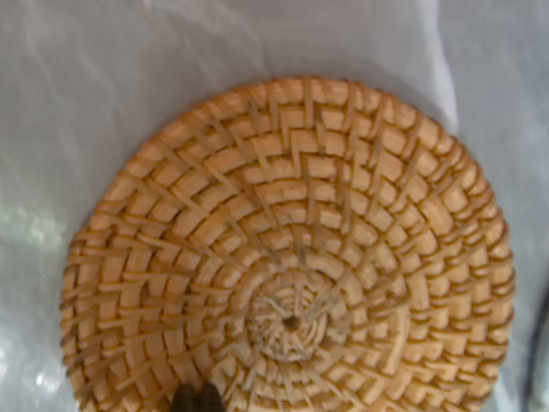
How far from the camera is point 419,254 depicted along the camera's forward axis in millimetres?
103

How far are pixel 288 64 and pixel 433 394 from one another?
8.2 cm

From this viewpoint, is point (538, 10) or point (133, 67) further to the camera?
point (538, 10)

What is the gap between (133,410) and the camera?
0.10 meters

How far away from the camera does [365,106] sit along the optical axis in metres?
0.09

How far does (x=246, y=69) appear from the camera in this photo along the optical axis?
0.09 m

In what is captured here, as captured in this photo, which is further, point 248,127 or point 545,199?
point 545,199

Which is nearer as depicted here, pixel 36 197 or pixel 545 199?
pixel 36 197

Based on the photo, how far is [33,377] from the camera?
3.62 inches

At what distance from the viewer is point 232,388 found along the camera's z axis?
0.329 ft

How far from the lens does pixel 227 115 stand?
88 mm

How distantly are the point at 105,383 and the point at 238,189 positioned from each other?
2.08 inches

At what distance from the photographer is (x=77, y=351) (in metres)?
0.09

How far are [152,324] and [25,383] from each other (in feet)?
0.12

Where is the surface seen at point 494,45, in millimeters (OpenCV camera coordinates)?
(49, -35, 103)

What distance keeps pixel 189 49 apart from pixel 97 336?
64 millimetres

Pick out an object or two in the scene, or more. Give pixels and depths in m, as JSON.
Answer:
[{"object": "round straw coaster", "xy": [322, 260], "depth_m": 0.099}]

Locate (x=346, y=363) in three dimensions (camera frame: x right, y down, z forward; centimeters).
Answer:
(1.6, 3.5, 10.6)
